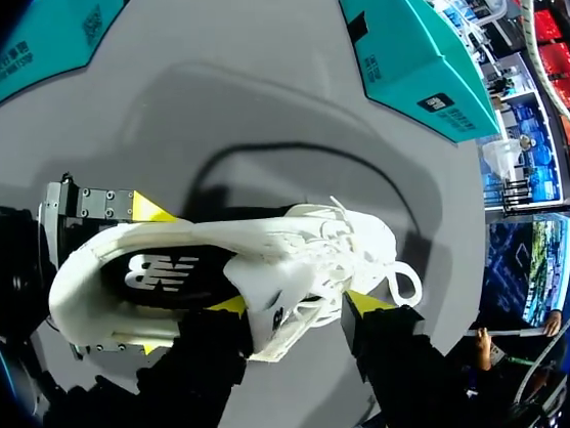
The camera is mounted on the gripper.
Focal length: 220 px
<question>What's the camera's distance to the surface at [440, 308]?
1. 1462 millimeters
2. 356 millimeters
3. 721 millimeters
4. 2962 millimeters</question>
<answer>2.</answer>
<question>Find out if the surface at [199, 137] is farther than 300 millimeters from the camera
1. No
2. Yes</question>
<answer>1.</answer>
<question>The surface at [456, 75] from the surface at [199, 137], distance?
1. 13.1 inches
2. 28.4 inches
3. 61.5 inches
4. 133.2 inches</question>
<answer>1.</answer>
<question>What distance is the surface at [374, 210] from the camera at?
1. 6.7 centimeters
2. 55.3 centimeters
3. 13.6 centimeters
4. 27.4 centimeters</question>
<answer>4.</answer>
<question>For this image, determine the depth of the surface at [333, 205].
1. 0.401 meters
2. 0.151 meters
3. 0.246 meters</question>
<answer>3.</answer>
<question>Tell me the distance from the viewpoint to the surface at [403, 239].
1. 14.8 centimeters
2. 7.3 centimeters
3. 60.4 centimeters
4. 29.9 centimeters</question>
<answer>4.</answer>
